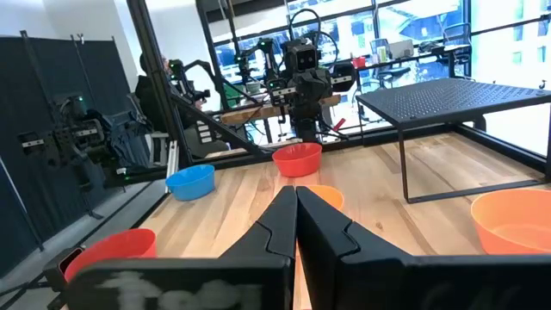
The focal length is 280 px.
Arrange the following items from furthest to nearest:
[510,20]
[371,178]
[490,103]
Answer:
[510,20]
[371,178]
[490,103]

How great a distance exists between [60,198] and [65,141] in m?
2.463

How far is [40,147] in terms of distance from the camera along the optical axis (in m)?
0.652

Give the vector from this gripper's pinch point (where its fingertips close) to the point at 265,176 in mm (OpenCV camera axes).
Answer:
(-31, 39, 574)

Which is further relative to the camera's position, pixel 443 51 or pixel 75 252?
pixel 443 51

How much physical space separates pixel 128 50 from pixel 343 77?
3.489 m

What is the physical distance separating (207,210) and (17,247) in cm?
258.8

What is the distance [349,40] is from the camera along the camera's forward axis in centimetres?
445.6

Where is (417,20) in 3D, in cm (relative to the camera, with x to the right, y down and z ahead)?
(218.3, -202.3, 423.4)

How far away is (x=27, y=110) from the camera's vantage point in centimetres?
236.1

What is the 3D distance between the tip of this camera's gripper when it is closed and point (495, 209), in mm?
353

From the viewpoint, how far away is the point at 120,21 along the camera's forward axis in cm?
326.0

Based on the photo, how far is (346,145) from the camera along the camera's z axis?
75.2 cm

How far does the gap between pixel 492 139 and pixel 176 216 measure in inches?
26.37

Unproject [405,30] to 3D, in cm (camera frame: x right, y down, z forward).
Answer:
(203.8, -189.0, 429.4)

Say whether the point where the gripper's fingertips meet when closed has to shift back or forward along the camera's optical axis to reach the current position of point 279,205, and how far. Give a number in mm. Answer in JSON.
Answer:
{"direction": "back", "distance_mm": 23}

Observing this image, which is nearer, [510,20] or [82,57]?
[82,57]

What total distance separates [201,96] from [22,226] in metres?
1.821

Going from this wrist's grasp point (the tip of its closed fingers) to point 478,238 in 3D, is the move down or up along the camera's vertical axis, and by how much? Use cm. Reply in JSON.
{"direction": "down", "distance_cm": 8.7}

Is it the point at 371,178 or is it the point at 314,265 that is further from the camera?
the point at 371,178

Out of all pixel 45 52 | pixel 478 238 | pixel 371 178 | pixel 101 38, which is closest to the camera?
pixel 478 238

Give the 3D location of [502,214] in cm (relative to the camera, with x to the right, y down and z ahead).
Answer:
(28.1, 7.6, 34.1)

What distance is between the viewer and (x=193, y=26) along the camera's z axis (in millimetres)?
3695

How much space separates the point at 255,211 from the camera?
20.70 inches

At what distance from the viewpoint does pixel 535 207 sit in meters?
0.328

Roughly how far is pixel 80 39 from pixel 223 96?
1.948 meters

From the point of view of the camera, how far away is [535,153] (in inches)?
18.48
